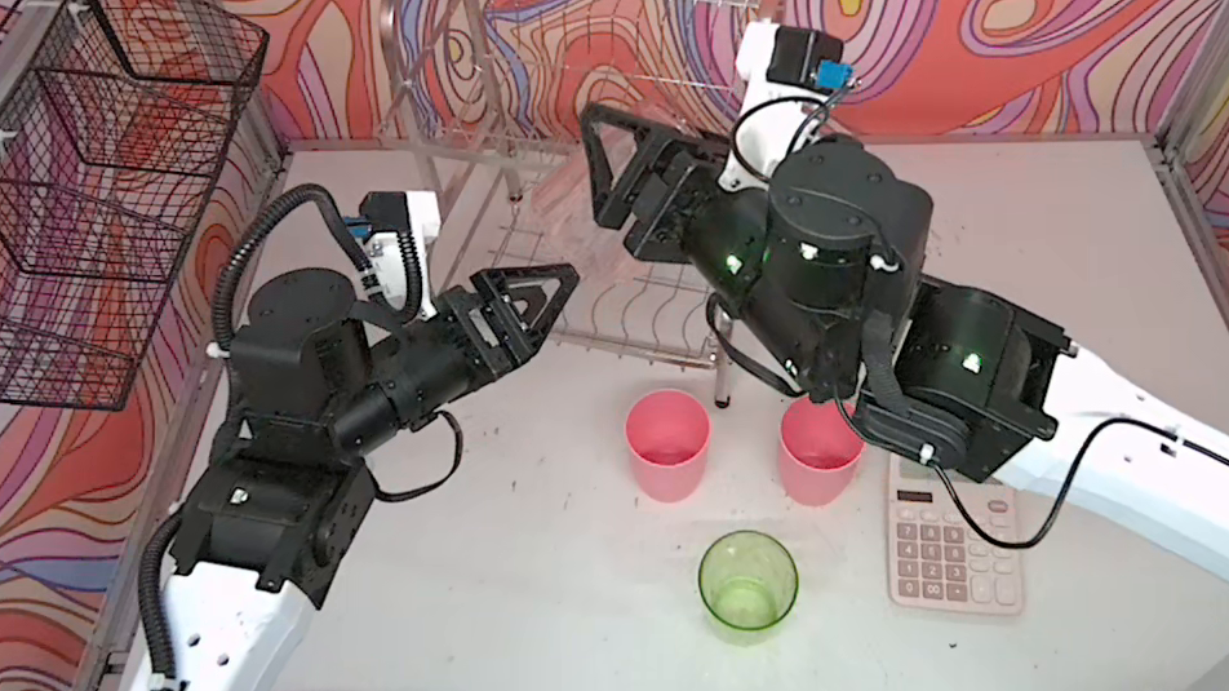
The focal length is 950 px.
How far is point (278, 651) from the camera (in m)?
0.480
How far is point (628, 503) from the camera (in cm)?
92.0
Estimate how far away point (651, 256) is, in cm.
51.0
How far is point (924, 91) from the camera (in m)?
1.228
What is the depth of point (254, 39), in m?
0.869
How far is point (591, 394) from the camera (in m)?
0.974
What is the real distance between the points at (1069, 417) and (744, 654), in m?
0.503
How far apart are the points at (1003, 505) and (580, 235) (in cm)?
52.3
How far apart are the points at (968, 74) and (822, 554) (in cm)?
64.4
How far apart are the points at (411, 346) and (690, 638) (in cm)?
41.7
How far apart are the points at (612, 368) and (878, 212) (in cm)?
60.4
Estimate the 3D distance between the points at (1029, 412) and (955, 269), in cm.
73.5
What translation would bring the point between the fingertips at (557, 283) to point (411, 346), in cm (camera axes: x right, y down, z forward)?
-8.0, 3.5, -9.2
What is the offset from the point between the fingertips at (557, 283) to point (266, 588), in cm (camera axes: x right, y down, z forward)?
-11.6, 14.1, -21.6
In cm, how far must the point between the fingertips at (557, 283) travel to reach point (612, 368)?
29.8
